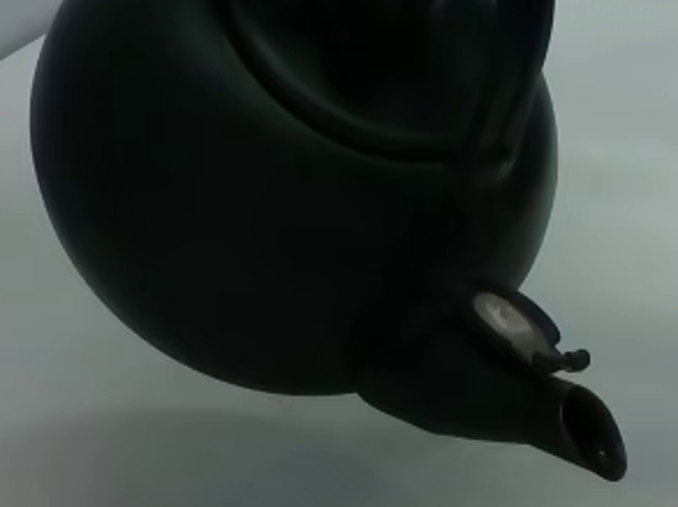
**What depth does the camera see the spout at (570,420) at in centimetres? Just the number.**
28.6

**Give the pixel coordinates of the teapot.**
(248,163)

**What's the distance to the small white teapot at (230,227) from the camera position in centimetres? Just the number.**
No small white teapot in view.

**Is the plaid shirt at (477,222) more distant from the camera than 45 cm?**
Not in the image.

